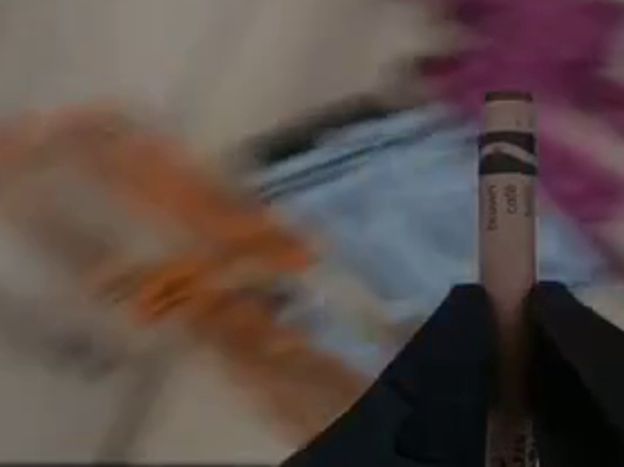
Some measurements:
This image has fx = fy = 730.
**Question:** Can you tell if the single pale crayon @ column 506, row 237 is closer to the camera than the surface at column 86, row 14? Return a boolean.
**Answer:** True

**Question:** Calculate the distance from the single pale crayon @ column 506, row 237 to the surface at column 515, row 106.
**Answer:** Approx. 0.8 inches.

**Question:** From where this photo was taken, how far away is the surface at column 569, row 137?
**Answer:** Approx. 9.4 inches.

